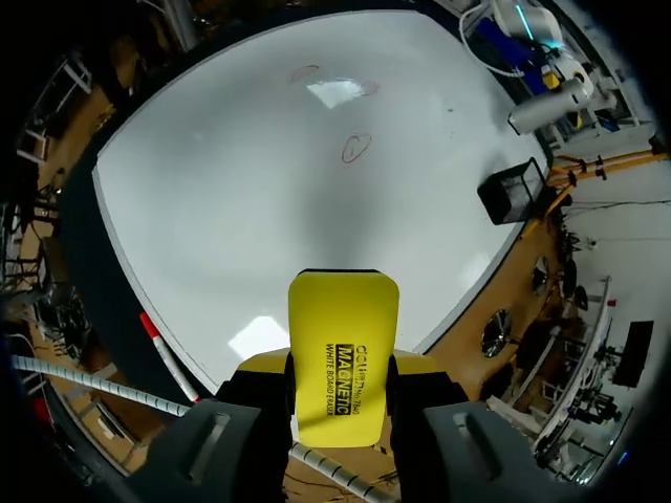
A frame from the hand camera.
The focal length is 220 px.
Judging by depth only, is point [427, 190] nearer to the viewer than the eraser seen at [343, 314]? no
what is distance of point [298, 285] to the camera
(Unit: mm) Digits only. 86
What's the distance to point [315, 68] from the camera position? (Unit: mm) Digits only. 246
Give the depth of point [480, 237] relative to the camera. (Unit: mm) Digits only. 300
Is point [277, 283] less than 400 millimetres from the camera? yes
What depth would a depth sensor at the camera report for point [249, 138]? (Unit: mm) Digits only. 232
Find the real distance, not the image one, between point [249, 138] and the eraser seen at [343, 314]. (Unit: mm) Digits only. 253
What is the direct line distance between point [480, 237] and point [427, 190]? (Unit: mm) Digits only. 121
